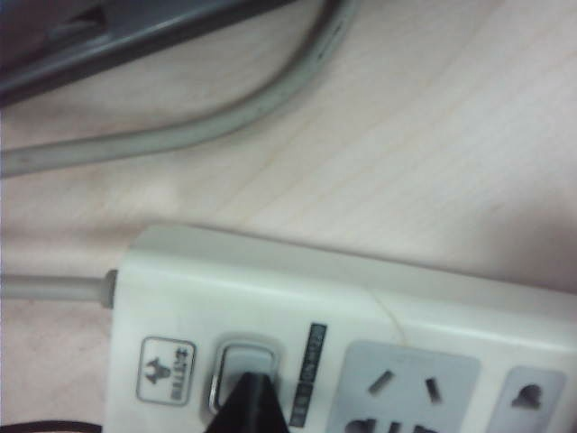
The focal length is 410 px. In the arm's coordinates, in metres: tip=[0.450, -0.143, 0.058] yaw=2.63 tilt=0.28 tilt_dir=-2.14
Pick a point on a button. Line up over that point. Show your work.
Button: at (241, 370)
Going straight down, the gripper lands at: (265, 312)
Offset right in the picture ≈ -0.003 m
Offset up in the picture ≈ 0.003 m
Picture right, in the arm's axes = (cos(yaw), sin(yaw)) = (cos(2.63), sin(2.63)) = (-0.872, 0.490)
Picture up, in the arm's axes = (-sin(yaw), cos(yaw)) = (-0.490, -0.872)
Move = offset right * picture right + offset up * picture up = -0.003 * (-0.872, 0.490) + 0.003 * (-0.490, -0.872) = (0.001, -0.004) m
Target = tip + move = (0.450, -0.143) + (0.001, -0.004) = (0.451, -0.147) m
Distance to move = sqrt(0.001^2 + (-0.004)^2) = 0.004 m
Lined up already (within 0.02 m)? 0.004 < 0.02, so yes
